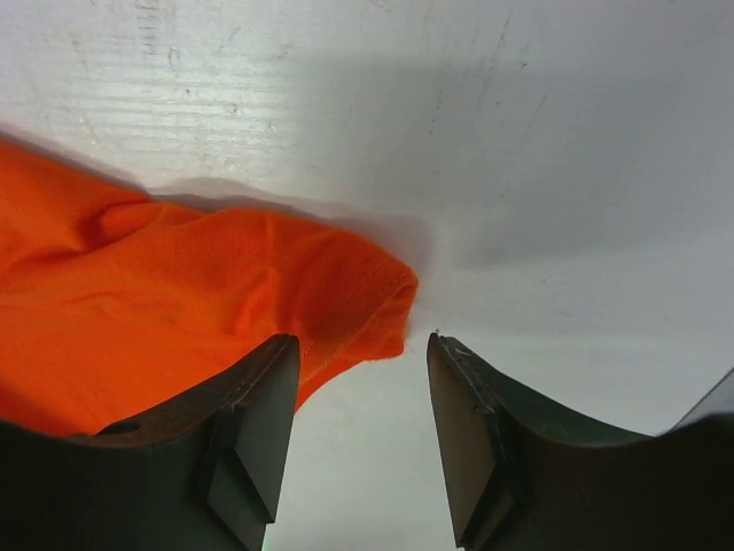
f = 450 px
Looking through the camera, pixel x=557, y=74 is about 0.12 metres away.
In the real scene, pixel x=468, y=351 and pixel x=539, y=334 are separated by 0.09 metres, point to point.
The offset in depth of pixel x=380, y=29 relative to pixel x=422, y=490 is -0.18 metres.
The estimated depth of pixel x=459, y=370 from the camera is 0.10 metres.
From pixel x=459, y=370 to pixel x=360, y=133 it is 0.07 metres.
